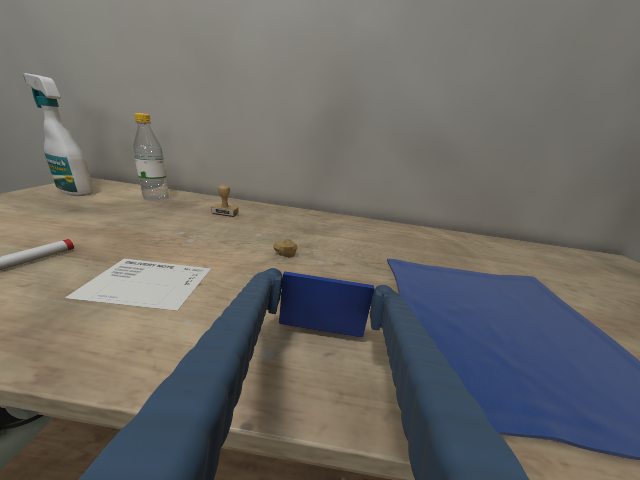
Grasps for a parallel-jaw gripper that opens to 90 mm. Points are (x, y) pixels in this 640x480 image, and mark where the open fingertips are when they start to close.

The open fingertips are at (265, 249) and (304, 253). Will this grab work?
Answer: Yes

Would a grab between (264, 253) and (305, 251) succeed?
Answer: Yes

